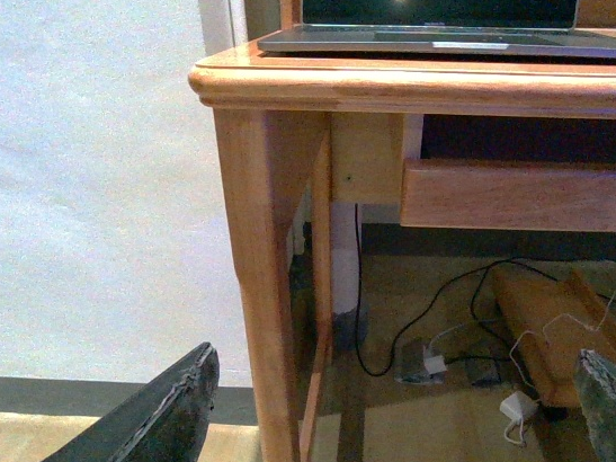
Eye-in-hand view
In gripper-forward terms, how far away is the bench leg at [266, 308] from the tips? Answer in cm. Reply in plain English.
Estimated 25.8 cm.

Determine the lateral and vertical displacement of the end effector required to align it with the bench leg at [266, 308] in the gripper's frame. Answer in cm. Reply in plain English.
It's 8.9 cm to the left and 16.5 cm down.

